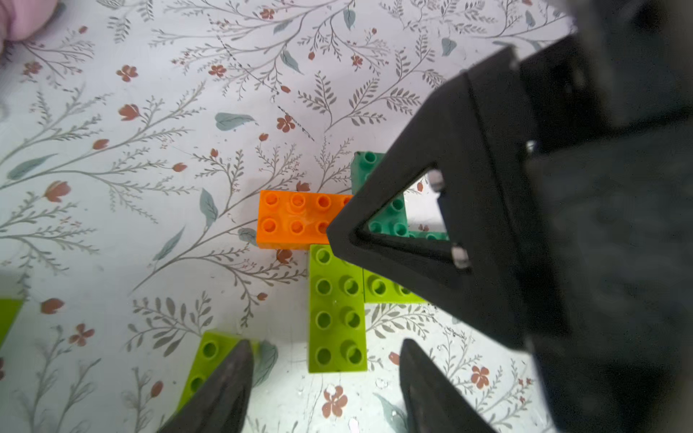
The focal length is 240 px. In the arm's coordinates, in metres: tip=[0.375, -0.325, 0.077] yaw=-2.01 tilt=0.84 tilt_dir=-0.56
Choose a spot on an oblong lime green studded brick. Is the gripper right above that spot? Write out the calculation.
Oblong lime green studded brick: pixel (336, 311)
Where the gripper would land: (320, 340)
Offset right in the image: about 0.009 m
Offset up in the image: about 0.014 m
Image right, in the arm's axes = (cos(yaw), sin(yaw)) = (cos(-2.01), sin(-2.01)) = (-0.425, -0.905)
Image up, in the arm's axes = (-sin(yaw), cos(yaw)) = (0.905, -0.425)
Move = offset right * image right + offset up * image up = 0.009 * (-0.425, -0.905) + 0.014 * (0.905, -0.425) = (0.009, -0.014) m
Target = tip + move = (0.375, -0.325) + (0.009, -0.014) = (0.384, -0.339) m
Length of the move = sqrt(0.009^2 + (-0.014)^2) = 0.017 m
Lined up (within 0.02 m)? 0.017 < 0.02, so yes
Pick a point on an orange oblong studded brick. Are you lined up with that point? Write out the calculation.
Orange oblong studded brick: pixel (296, 219)
Where the gripper would land: (320, 340)
Offset right in the image: about -0.015 m
Offset up in the image: about 0.065 m
Image right, in the arm's axes = (cos(yaw), sin(yaw)) = (cos(-2.01), sin(-2.01)) = (-0.425, -0.905)
Image up, in the arm's axes = (-sin(yaw), cos(yaw)) = (0.905, -0.425)
Move = offset right * image right + offset up * image up = -0.015 * (-0.425, -0.905) + 0.065 * (0.905, -0.425) = (0.065, -0.014) m
Target = tip + move = (0.375, -0.325) + (0.065, -0.014) = (0.440, -0.339) m
Length of the move = sqrt(0.065^2 + (-0.014)^2) = 0.066 m
Lined up (within 0.02 m)? 0.066 >= 0.02, so no
